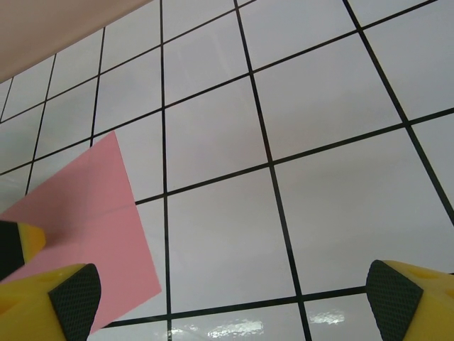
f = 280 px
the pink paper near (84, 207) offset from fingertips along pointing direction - 0.176 m.
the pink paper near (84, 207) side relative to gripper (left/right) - Left.
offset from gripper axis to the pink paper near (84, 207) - 0.152 m left, 0.089 m down.
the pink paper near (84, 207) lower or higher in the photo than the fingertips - Higher.
